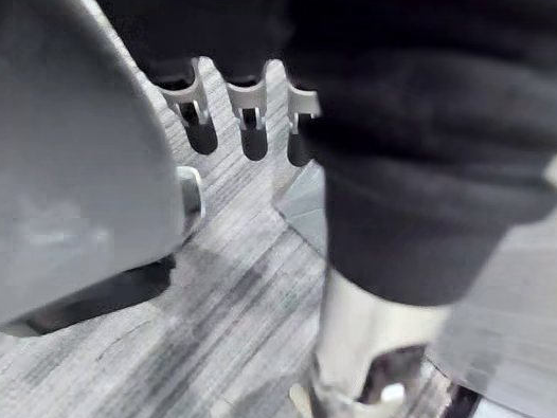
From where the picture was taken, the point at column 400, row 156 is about 8.6 cm away.
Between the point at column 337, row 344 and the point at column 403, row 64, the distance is 11.4 cm.
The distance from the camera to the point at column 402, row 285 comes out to 11.2 cm.
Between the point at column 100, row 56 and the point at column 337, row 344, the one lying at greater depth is the point at column 337, row 344.
